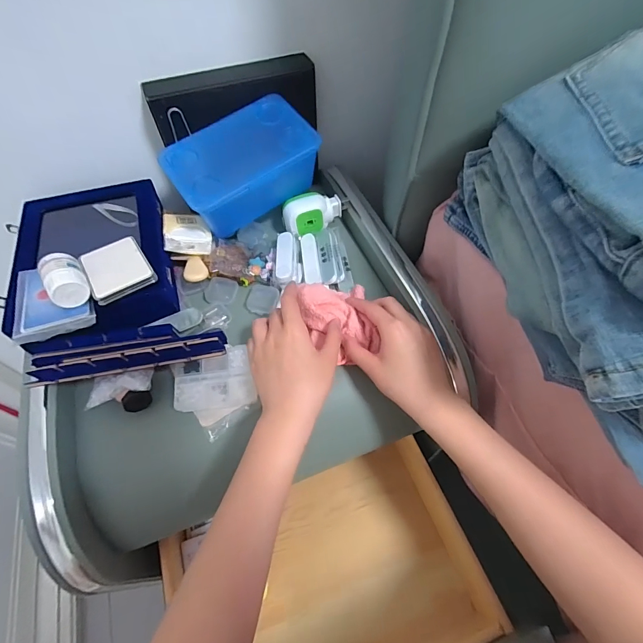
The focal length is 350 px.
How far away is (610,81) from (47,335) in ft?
1.624

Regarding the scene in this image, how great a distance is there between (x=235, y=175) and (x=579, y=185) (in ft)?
1.064

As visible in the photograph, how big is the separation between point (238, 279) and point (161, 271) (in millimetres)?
91

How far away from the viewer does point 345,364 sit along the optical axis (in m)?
0.376

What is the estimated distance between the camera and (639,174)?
201mm

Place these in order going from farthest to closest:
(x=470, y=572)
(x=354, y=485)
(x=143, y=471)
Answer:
1. (x=354, y=485)
2. (x=470, y=572)
3. (x=143, y=471)

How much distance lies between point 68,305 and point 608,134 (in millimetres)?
440

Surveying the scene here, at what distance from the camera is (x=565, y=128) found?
0.239 metres

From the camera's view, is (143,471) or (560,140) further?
(143,471)

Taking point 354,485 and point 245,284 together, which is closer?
point 245,284

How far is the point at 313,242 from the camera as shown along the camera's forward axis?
1.505 feet

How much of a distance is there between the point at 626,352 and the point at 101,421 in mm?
431

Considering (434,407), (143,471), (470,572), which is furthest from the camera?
(470,572)

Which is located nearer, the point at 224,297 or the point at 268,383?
the point at 268,383

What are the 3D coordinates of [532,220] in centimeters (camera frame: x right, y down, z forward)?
(15.4, -7.3, 25.6)

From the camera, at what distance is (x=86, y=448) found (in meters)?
0.354

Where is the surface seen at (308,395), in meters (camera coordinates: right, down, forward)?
(-0.011, 0.063, 0.297)

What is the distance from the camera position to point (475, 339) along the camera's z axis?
40.6 cm

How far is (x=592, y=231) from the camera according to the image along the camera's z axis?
21.3 cm

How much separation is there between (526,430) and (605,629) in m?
0.162

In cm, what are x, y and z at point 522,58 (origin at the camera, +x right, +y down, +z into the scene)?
(24.5, -32.1, 42.8)

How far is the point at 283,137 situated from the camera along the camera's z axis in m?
0.412

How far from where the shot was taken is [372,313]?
35.7 cm
